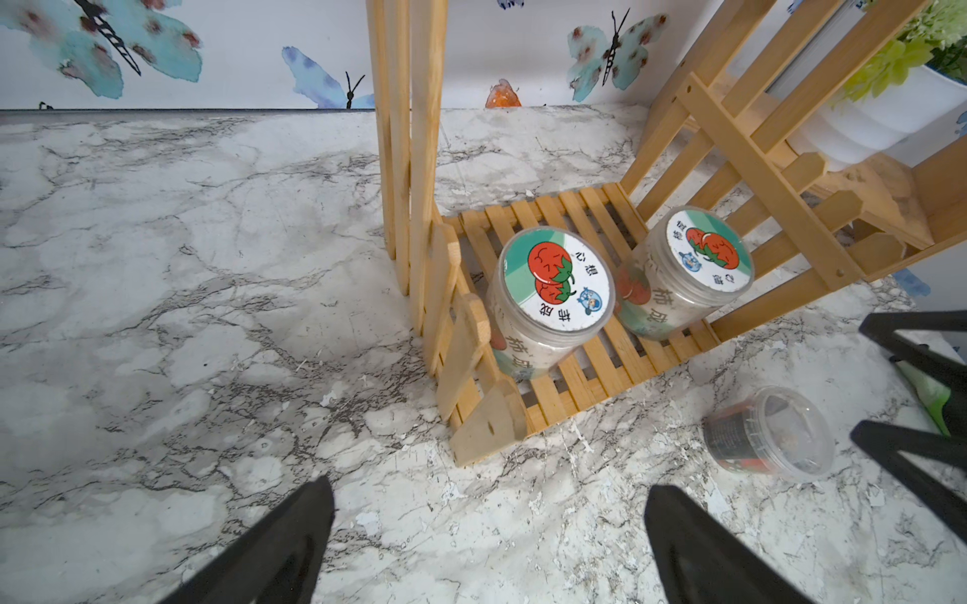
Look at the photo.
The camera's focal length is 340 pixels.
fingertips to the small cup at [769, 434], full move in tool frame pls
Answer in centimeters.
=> right by 21.9 cm, then down by 11.3 cm, then forward by 13.1 cm
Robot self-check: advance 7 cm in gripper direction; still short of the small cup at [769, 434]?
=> yes
